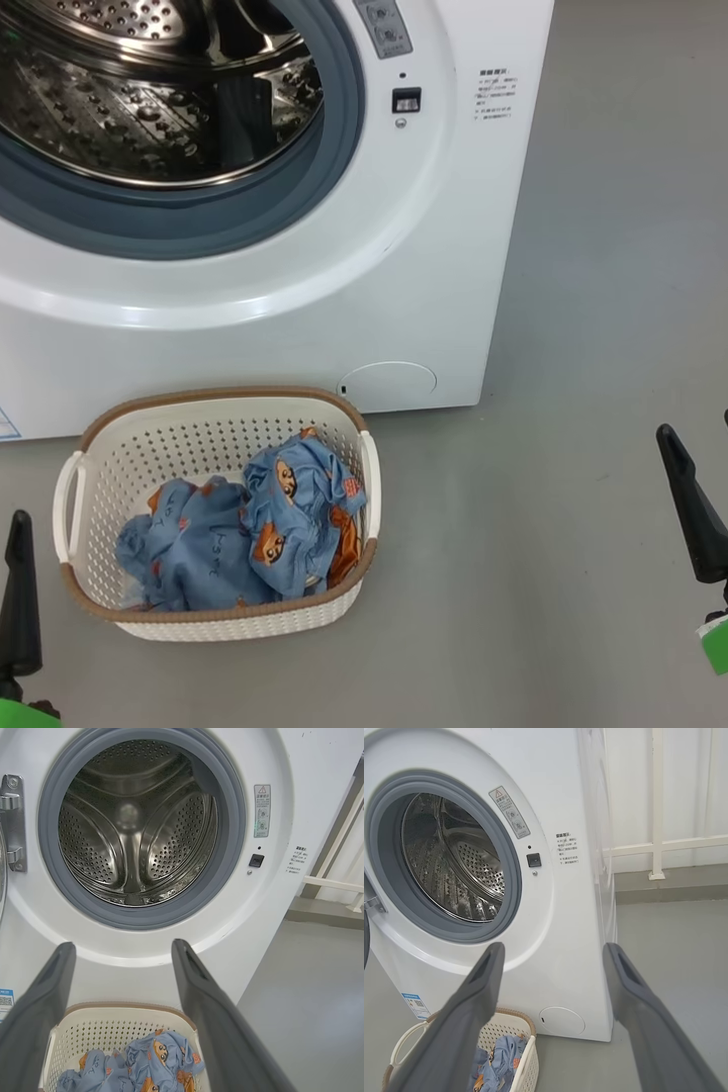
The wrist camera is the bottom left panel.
- Calculate the distance from the drum located at [136, 829] to point [37, 745].
- Roughly 16 inches.
- Could you estimate how far point [19, 900] is from the camera?
- Roughly 15 inches.
- How far off is the drum located at [136, 829] from whoever took this picture?
- Roughly 27 inches.
- please estimate depth for point [37, 745]
- Roughly 11 inches.
- From the camera's point of view, which is nearer: point [261, 1010] or point [19, 771]?
- Point [19, 771].
- Tell me the distance between point [19, 900] and point [8, 770].
- Roughly 8 inches.
- depth from camera for point [79, 1047]
- Roughly 20 inches.
